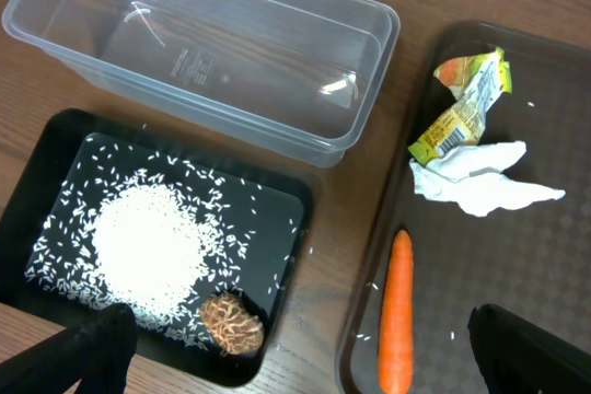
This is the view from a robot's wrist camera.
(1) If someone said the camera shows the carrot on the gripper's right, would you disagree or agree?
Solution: Agree.
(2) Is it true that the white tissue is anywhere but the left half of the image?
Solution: Yes.
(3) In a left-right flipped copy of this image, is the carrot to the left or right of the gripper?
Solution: Left.
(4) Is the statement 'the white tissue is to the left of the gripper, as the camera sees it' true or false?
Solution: False.
